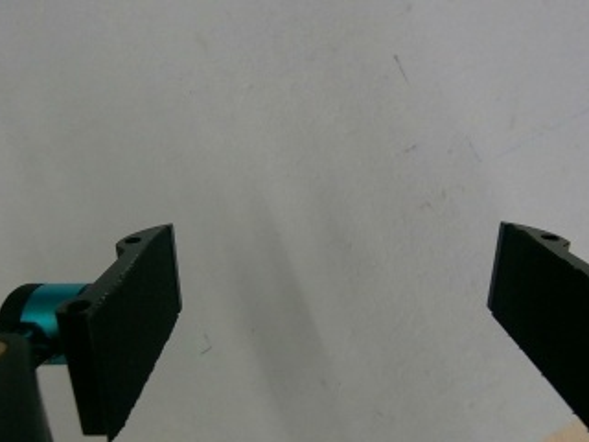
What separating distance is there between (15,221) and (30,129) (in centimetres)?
4.2

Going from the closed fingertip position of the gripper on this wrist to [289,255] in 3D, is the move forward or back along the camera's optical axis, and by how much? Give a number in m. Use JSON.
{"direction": "forward", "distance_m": 0.068}

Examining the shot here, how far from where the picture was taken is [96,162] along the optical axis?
18.0 centimetres

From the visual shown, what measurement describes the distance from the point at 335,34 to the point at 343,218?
9.0 cm

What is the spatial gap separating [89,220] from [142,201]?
0.03 metres

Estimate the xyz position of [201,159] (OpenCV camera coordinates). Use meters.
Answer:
(-0.043, -0.028, 0.183)

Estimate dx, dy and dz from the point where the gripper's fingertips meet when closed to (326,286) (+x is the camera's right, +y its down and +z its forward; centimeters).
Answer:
(0.6, 2.3, 6.8)

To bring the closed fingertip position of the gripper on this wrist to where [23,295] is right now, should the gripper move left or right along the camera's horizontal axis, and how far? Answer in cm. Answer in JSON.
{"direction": "left", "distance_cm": 6.0}

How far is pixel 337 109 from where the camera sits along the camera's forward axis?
189mm

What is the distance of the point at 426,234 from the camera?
0.608ft

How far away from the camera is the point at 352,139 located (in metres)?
0.19

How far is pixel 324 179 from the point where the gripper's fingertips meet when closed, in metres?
0.08

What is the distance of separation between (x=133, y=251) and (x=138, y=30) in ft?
0.48

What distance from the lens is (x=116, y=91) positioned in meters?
0.18

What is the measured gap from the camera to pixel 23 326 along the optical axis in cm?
7.1

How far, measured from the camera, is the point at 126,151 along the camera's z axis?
181 mm

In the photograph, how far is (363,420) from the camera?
175 millimetres

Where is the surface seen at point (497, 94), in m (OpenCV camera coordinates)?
(0.099, -0.062, 0.195)

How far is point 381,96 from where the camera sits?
0.19 meters

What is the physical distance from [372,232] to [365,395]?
0.07 metres

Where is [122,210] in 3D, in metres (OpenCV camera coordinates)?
(-0.077, -0.005, 0.178)
